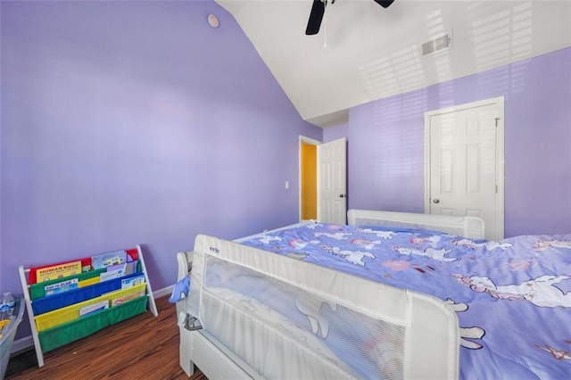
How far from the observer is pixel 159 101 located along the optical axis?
2.03 metres

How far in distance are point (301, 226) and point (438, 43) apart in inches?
95.4

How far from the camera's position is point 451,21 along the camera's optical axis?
2.07 meters

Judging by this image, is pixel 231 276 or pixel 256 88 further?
pixel 256 88

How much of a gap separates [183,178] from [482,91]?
11.3ft

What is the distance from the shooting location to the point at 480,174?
7.93ft

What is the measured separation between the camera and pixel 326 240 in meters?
1.70

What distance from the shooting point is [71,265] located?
59.5 inches

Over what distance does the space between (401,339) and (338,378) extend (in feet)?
0.85

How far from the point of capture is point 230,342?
0.99 metres

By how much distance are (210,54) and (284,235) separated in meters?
2.23

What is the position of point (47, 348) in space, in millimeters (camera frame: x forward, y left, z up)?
(1346, 1516, -1009)

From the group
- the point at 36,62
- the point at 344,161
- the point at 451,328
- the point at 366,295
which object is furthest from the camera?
the point at 344,161

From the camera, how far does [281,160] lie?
11.3ft

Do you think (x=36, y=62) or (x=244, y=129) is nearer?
(x=36, y=62)

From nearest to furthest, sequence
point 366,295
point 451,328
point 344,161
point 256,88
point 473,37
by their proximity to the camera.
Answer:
point 451,328 → point 366,295 → point 473,37 → point 256,88 → point 344,161

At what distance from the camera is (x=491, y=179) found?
7.73ft

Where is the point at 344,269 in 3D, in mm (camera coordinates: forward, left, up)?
(1129, -317, -427)

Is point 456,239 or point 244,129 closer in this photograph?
point 456,239

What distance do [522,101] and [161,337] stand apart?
3931mm

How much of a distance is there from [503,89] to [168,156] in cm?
360

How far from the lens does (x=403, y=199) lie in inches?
115

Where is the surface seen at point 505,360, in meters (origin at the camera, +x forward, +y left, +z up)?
(0.53, -0.55, -0.43)
